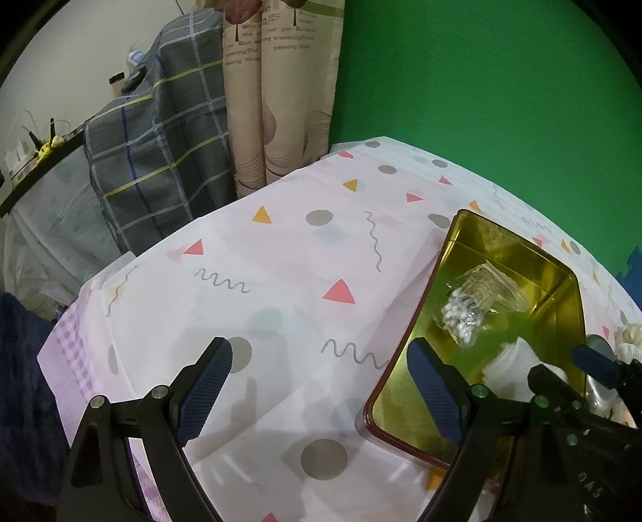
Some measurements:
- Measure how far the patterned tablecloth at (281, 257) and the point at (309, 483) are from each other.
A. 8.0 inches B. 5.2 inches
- A.
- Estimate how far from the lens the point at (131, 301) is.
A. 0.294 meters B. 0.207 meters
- B.
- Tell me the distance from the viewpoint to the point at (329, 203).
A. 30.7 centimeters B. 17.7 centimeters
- A.
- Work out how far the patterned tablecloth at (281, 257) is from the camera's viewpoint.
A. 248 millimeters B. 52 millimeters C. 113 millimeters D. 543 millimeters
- A.
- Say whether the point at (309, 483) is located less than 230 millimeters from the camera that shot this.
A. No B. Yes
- B.
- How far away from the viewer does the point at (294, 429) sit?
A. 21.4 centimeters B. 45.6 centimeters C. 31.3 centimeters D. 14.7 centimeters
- D.
